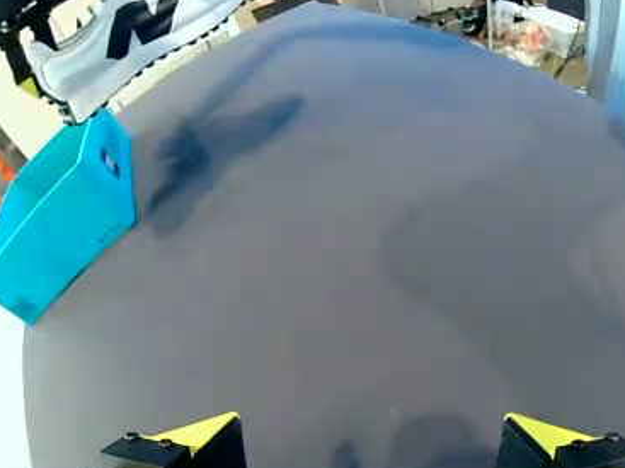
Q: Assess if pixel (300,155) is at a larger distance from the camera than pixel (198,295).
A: yes
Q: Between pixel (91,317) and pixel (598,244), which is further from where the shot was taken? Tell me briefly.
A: The farther one is pixel (91,317).
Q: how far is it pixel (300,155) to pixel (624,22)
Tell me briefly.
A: Close to 66.8 cm.
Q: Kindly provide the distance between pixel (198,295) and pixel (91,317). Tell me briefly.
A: Estimated: 20.5 cm.
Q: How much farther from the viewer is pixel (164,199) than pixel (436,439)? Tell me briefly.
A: Pixel (164,199) sits 30.8 cm further back.
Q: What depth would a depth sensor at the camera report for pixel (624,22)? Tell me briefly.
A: Depth: 40.3 cm.
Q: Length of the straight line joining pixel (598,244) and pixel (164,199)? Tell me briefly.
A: Looks like 56.3 cm.
